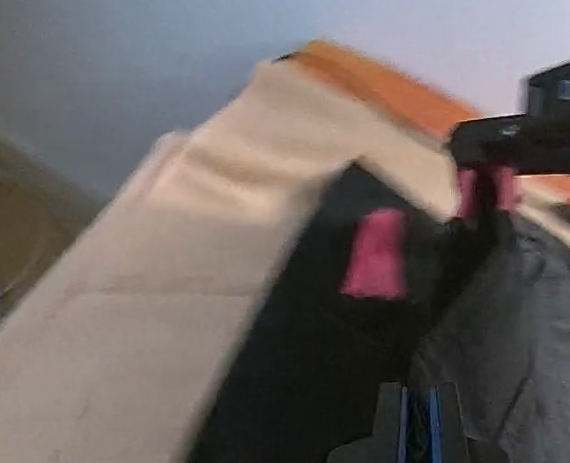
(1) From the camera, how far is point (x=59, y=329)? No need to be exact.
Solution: about 8 in
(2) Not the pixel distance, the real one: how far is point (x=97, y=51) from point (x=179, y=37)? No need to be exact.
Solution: about 5 in
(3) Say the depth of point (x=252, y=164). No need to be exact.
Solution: about 11 in
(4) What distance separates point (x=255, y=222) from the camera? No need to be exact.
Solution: about 11 in
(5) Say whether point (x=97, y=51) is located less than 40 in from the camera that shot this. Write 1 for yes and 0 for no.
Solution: 1
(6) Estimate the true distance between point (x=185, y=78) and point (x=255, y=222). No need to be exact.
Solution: about 13 in
